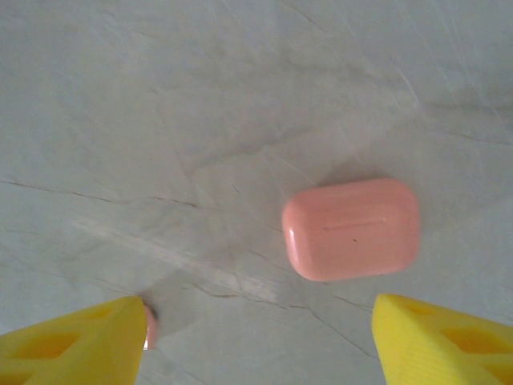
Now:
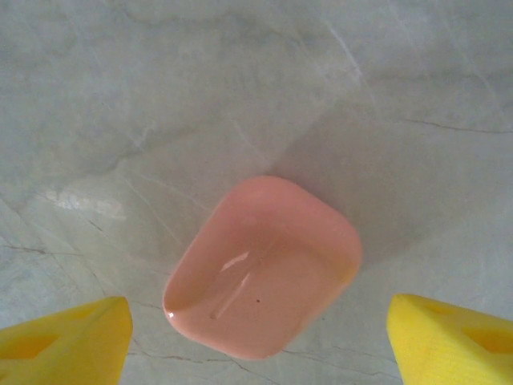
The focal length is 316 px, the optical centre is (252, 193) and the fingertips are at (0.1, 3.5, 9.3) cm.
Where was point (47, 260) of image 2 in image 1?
[196, 212]
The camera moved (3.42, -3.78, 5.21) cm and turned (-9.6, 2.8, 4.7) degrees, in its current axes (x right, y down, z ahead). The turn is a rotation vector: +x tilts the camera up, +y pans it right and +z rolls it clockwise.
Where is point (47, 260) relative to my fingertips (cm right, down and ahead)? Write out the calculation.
Match in image 1: (196, 212)
Lens distortion: small
With the camera's turn undone = (196, 212) rotated by (9.6, -2.8, -4.7) degrees = (179, 164)
Shift in x = 179 − 47 = 132 px
Pixels from centre = 179 − 252 = -73 px
Depth = (focal length × move right − pixels from centre × move ahead) / shift = (316 × 3.42 − (-73) × 5.21) / 132 = (1080.72 − (-380.33)) / 132 = 1461.05 / 132 = 11.1 cm
Right of the camera = (x − centre x) × depth / focal length = (47 − 252) × 11.1 / 316 = -7.2 cm
Down from the camera = (y − centre y) × depth / focal length = (260 − 193) × 11.1 / 316 = 2.4 cm
From the fingertips = (right, down, depth) − fingertips = (-7.2, 2.4, 11.1) − (0.1, 3.5, 9.3) = (-7.3, -1.1, 1.8) cm
Would the fingertips close on that exact spot? no
